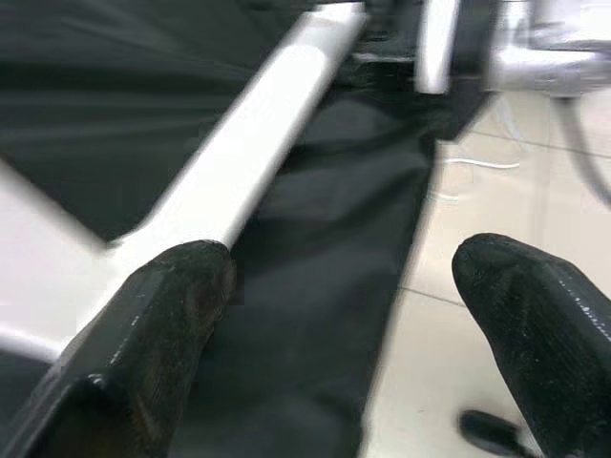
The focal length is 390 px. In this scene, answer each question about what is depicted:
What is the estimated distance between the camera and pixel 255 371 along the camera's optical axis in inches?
6.02

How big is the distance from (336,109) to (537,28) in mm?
102

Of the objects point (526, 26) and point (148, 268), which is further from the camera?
point (526, 26)

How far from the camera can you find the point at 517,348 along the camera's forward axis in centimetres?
7.6

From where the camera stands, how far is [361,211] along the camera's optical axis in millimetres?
188

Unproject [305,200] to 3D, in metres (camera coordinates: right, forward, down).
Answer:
(-0.002, 0.194, -0.013)

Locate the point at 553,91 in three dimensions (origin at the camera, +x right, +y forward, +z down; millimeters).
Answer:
(121, 192, -67)

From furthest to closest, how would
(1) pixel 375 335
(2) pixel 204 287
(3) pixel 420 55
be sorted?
(3) pixel 420 55
(1) pixel 375 335
(2) pixel 204 287

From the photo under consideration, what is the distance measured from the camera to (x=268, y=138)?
196 millimetres

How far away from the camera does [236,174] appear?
0.18m

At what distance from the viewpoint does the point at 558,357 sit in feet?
0.21

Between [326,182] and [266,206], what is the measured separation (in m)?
0.03

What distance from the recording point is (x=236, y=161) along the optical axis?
187 millimetres

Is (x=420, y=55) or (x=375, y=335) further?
(x=420, y=55)

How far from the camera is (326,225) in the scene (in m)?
0.19

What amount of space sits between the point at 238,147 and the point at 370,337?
0.11 m

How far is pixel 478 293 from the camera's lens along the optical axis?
9.1 centimetres

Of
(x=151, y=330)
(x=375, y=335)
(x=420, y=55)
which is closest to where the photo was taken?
(x=151, y=330)

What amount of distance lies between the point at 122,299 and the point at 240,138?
0.453ft

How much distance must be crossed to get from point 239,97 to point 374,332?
16.3 cm

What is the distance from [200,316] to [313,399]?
3.28 inches

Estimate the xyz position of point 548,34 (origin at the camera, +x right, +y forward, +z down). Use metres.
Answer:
(0.106, 0.173, -0.086)

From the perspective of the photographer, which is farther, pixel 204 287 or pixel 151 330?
pixel 204 287
